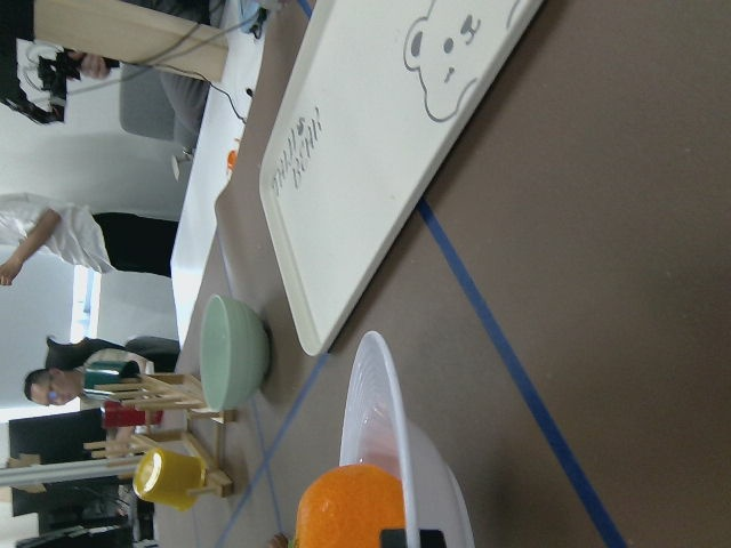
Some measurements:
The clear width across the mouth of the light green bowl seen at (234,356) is 12.7cm.
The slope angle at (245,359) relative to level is 69 deg.
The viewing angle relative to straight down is 60 deg.
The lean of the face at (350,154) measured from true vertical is 90 deg.
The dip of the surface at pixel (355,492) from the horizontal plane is 71 deg.
